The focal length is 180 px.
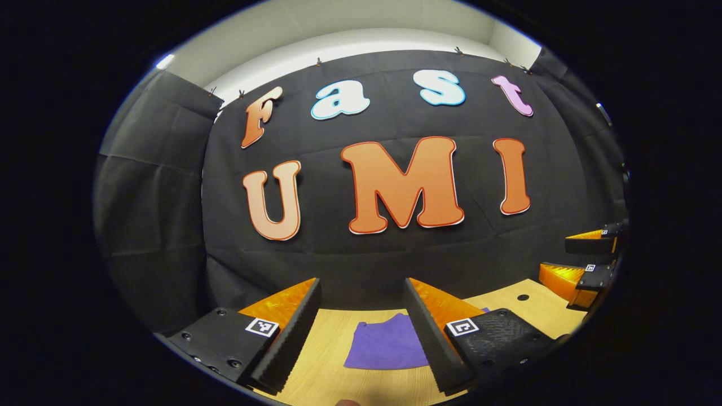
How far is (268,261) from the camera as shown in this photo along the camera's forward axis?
705 mm

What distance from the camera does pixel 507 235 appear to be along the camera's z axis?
524mm

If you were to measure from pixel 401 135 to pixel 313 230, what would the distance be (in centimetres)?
50.5

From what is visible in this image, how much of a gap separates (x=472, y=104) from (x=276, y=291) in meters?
1.29

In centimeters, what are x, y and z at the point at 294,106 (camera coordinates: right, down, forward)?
(-30.8, -54.2, 67.8)

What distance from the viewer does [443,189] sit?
551mm

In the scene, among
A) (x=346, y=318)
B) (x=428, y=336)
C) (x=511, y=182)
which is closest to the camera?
(x=428, y=336)

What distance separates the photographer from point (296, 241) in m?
0.67

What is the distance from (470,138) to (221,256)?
129.1 centimetres

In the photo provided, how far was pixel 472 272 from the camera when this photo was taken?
1.833 ft

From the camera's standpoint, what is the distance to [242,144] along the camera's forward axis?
0.73 meters

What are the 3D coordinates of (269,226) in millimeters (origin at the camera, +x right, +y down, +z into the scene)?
(-381, 86, 688)

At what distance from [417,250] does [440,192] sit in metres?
0.24

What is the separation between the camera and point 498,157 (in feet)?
1.66

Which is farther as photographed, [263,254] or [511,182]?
[263,254]

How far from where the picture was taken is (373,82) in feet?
1.99

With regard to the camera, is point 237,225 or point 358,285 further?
point 237,225

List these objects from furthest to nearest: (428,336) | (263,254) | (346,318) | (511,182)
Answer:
(263,254), (346,318), (511,182), (428,336)

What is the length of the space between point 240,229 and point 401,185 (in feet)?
2.50

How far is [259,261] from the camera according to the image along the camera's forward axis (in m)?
0.71

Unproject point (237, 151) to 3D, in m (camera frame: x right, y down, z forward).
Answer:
(-0.647, -0.339, 0.742)

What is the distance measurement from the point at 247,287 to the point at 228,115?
114.5 centimetres
